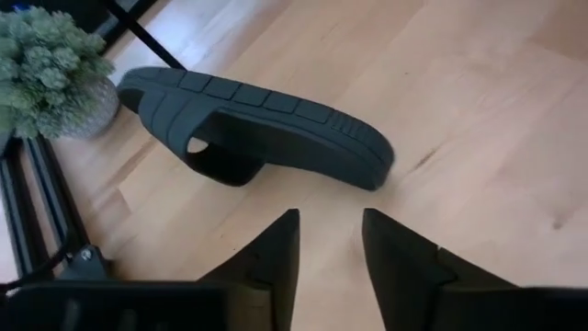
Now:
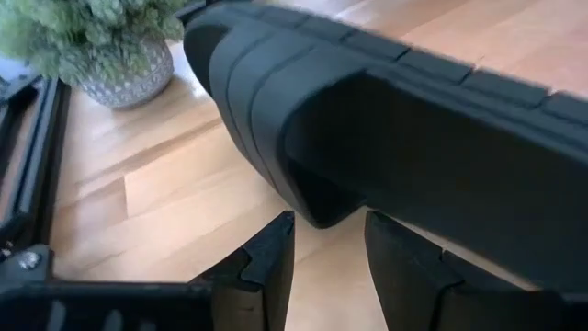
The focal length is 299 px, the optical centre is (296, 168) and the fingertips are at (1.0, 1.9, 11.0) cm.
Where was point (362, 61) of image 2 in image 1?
[214, 103]
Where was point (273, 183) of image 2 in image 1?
[200, 174]
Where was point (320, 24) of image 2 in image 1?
[190, 82]
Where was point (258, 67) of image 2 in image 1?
[164, 122]
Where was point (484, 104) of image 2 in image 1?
[270, 116]
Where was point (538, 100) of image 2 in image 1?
[292, 109]
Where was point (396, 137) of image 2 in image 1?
[250, 133]
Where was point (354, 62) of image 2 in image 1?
[210, 106]
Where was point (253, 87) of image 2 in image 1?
[166, 131]
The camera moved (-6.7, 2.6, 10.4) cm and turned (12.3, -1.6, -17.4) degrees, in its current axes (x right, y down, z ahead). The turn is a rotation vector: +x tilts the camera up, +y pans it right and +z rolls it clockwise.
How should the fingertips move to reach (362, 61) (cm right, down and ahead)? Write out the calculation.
Match in image 1: (214, 103)
Lens distortion: small
Without the rotation = (214, 103) rotated by (-12.3, 1.6, 17.4) degrees = (238, 148)
Shift in x = 238 − 362 = -124 px
Pixels from centre = 238 − 296 = -58 px
Depth = (focal length × move right − pixels from centre × move ahead) / shift = (299 × (-6.7) − (-58) × 10.4) / (-124) = (-2003.3 − (-603.2)) / (-124) = -1400.1 / (-124) = 11.3 cm
Right of the camera = (x − centre x) × depth / focal length = (362 − 296) × 11.3 / 299 = 2.5 cm
Down from the camera = (y − centre y) × depth / focal length = (61 − 168) × 11.3 / 299 = -4.0 cm
From the fingertips = (right, down, depth) − fingertips = (2.5, -4.0, 11.3) − (1.0, 1.9, 11.0) = (1.5, -5.9, 0.3) cm
Would the fingertips close on that exact spot? no
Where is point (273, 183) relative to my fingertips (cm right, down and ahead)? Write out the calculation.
Match in image 1: (200, 174)
Lens distortion: small
Without the rotation = (200, 174) rotated by (-12.3, 1.6, 17.4) degrees = (200, 210)
Shift in x = 200 − 273 = -73 px
Pixels from centre = 200 − 296 = -96 px
Depth = (focal length × move right − pixels from centre × move ahead) / shift = (299 × (-6.7) − (-96) × 10.4) / (-73) = (-2003.3 − (-998.4)) / (-73) = -1004.9 / (-73) = 13.8 cm
Right of the camera = (x − centre x) × depth / focal length = (273 − 296) × 13.8 / 299 = -1.1 cm
Down from the camera = (y − centre y) × depth / focal length = (183 − 168) × 13.8 / 299 = 0.7 cm
From the fingertips = (right, down, depth) − fingertips = (-1.1, 0.7, 13.8) − (1.0, 1.9, 11.0) = (-2.1, -1.2, 2.8) cm
Would the fingertips close on that exact spot? no
